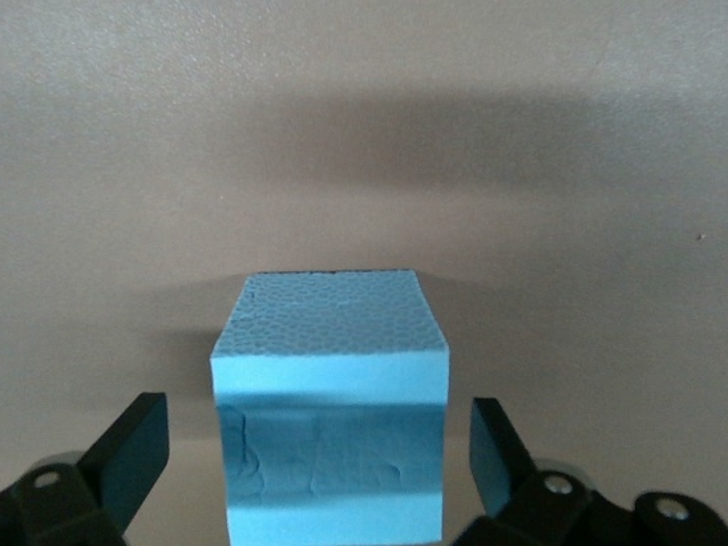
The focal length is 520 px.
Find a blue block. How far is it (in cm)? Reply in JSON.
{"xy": [328, 359], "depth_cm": 12.0}
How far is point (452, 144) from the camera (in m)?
0.169
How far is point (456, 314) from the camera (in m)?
0.184
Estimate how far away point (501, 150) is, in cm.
17.0
